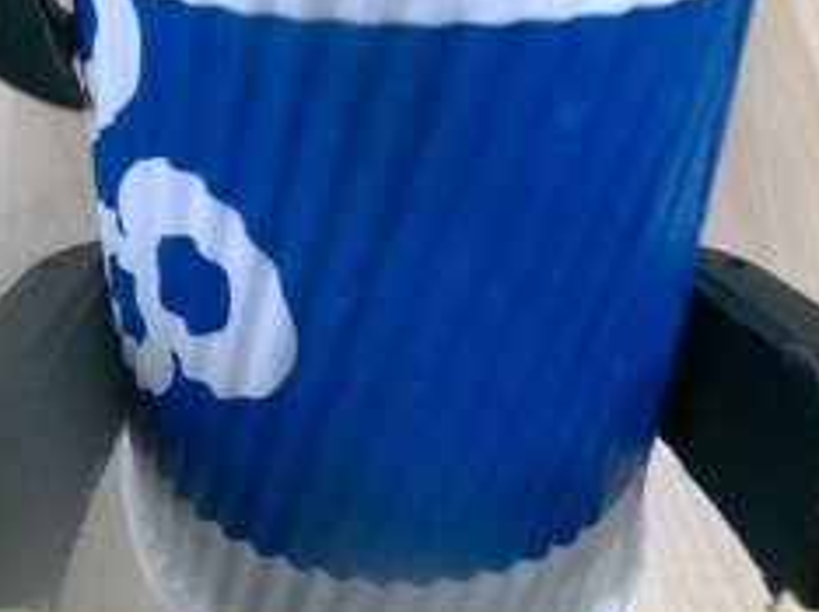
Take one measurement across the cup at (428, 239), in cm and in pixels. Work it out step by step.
Actual span ≈ 5.4 cm
Opposite edges: (106, 239), (698, 239)
Apparent span = 698 - 106 = 592 px
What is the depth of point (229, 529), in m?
0.07
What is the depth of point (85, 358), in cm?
7.8
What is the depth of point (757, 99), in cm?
21.5
